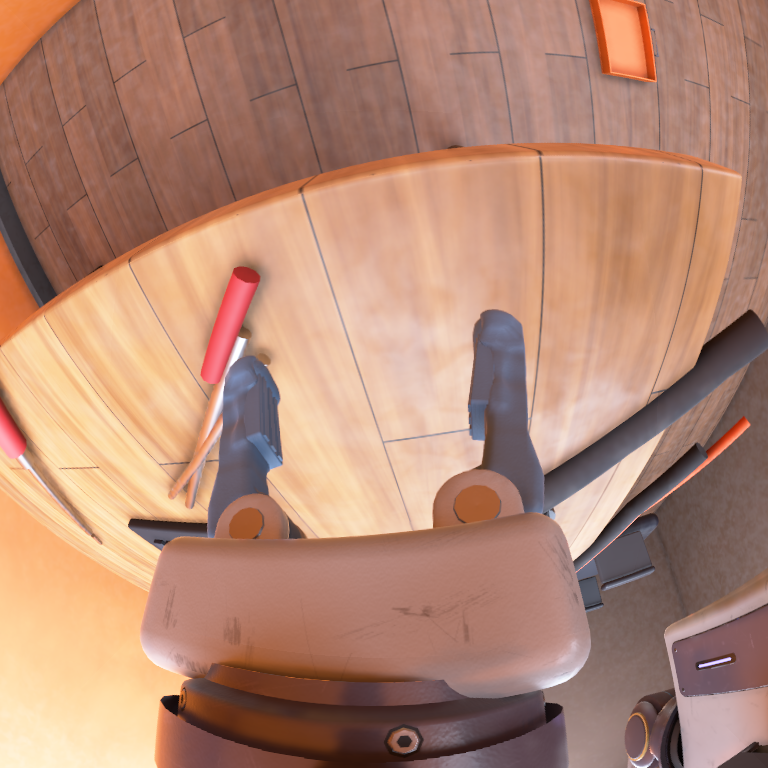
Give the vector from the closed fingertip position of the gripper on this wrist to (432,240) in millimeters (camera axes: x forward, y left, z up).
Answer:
(45, -30, 64)

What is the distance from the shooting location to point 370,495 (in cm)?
33.1

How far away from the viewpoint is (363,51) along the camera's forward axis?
53.0 centimetres

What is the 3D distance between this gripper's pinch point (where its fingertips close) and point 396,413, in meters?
0.134

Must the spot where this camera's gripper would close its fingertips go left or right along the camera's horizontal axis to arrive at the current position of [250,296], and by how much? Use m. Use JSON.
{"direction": "left", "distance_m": 0.066}

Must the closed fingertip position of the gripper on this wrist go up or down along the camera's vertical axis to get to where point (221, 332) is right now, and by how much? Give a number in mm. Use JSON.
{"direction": "up", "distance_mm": 19}

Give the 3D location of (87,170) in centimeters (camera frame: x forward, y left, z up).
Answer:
(62.5, 88.1, 63.4)

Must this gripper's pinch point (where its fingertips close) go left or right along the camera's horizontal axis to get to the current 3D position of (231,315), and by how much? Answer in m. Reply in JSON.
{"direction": "left", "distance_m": 0.077}

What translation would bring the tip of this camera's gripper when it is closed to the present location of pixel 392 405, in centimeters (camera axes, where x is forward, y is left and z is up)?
(12.4, -1.1, -2.5)

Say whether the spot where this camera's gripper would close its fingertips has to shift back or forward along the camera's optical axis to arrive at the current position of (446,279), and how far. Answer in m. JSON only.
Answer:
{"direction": "forward", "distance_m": 0.060}

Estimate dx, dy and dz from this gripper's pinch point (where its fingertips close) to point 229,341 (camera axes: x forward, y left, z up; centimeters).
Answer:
(6.5, 8.4, 1.5)

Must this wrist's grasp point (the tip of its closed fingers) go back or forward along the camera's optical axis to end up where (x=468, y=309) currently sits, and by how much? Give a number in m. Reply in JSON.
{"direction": "forward", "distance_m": 0.073}

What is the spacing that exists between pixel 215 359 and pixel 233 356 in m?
0.012

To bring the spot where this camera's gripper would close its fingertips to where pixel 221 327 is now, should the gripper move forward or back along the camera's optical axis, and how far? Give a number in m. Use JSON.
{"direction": "forward", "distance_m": 0.057}

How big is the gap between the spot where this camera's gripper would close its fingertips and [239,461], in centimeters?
5.8

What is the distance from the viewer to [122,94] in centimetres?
50.5

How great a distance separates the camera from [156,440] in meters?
0.279

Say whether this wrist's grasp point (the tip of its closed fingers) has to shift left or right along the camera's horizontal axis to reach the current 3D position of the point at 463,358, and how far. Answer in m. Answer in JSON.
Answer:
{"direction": "right", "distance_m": 0.056}

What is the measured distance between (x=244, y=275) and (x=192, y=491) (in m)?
0.253
